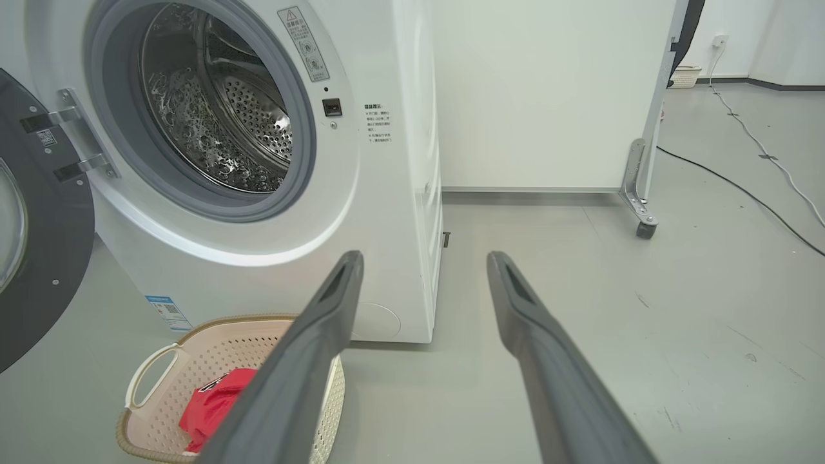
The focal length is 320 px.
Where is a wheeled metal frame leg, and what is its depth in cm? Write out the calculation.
Pixel: (628, 194)
Edges: (629, 150), (643, 238)
Size in the image = sqrt((643 - 629)^2 + (238 - 150)^2) = 89 px
Actual size ≈ 25.6 cm
Distance from the camera = focal length * actual size / size in the image = 320 * 25.6 / 89 = 92.0 cm
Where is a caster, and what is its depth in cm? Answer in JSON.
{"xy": [646, 229], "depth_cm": 83.8}
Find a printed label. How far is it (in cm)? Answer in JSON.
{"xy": [164, 305], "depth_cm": 62.2}
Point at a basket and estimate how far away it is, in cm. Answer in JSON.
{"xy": [230, 343], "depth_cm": 55.0}
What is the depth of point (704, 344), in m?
0.567
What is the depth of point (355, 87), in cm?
34.9
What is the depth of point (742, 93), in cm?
198.9
